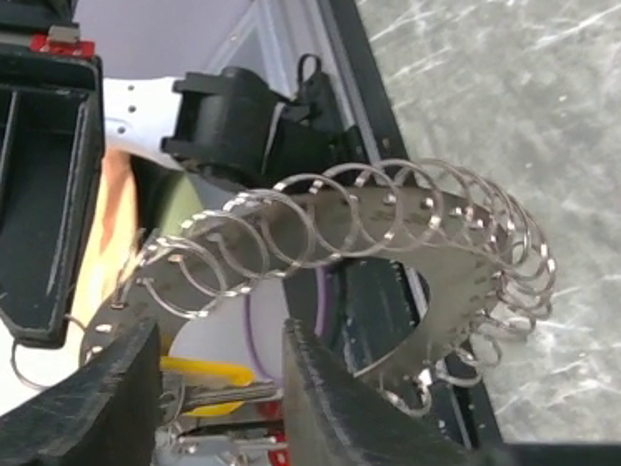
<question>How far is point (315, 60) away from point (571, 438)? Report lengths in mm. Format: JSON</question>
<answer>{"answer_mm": 399}</answer>
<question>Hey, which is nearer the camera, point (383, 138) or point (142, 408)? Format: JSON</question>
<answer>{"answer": "point (142, 408)"}</answer>
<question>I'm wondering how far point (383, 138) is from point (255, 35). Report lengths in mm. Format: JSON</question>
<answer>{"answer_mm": 285}</answer>
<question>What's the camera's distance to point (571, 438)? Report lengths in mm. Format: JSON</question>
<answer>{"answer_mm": 368}</answer>
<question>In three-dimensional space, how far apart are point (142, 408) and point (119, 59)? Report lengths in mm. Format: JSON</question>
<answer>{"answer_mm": 785}</answer>
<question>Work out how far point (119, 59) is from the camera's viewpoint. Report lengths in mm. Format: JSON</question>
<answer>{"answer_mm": 833}</answer>
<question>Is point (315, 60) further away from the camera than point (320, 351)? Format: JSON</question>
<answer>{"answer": true}</answer>
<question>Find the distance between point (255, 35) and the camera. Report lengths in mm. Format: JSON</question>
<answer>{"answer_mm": 758}</answer>
